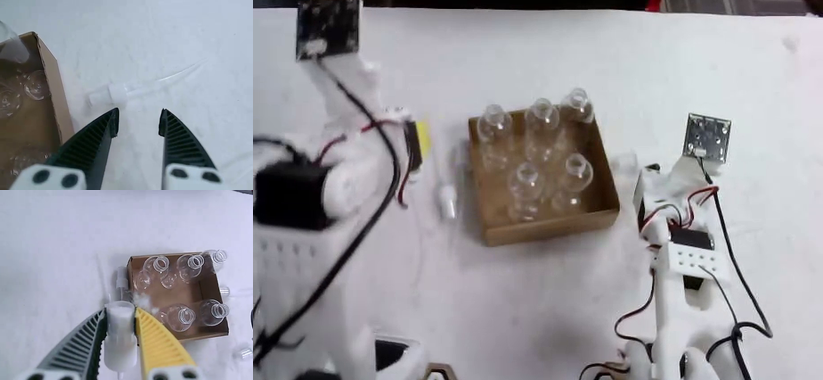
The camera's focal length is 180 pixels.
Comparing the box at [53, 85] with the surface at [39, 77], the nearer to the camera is the box at [53, 85].
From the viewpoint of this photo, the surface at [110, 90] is 206 millimetres away.
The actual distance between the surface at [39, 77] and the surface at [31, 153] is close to 86 millimetres.
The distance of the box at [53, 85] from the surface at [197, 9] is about 220 millimetres.
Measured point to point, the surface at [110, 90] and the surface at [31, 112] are 92 millimetres apart.
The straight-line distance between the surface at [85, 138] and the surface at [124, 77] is 126 millimetres.
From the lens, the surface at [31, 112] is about 202 millimetres away.
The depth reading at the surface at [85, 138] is 102 millimetres.
